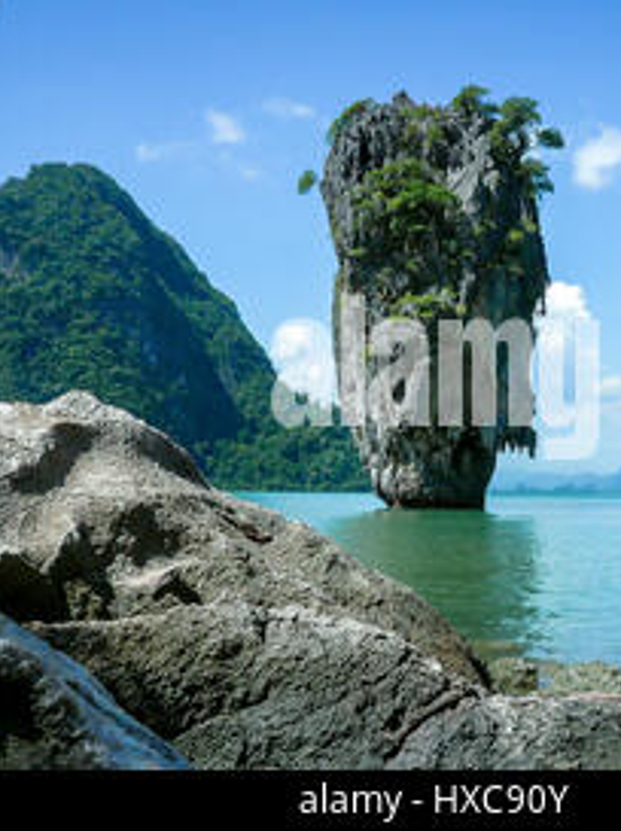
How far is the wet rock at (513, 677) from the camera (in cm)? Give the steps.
Edge pixels: (488, 675), (540, 675)
Real span ≈ 39.1 cm
Span in pixels = 540 − 488 = 52 px
Focal length ≈ 900 px
Depth = focal length × real span ÷ span in pixels = 900 × 39.1 ÷ 52 = 676.7 cm
